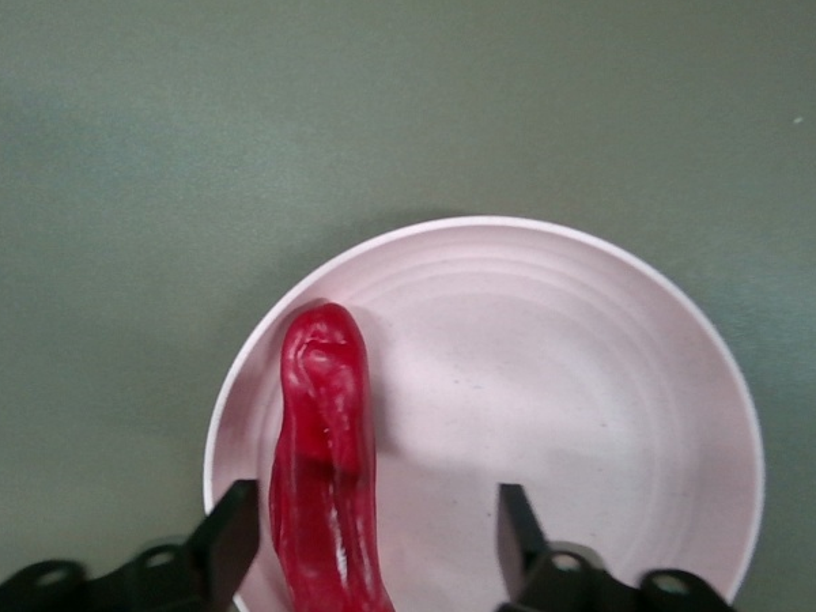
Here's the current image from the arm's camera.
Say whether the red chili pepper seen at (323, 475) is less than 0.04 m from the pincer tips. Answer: yes
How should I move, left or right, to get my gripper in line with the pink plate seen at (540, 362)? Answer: right
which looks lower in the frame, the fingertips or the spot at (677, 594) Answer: the spot at (677, 594)
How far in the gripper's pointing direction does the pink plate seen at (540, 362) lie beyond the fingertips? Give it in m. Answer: approximately 0.041 m
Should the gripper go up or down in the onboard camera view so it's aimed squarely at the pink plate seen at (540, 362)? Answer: up
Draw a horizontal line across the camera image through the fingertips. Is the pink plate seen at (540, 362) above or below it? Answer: above
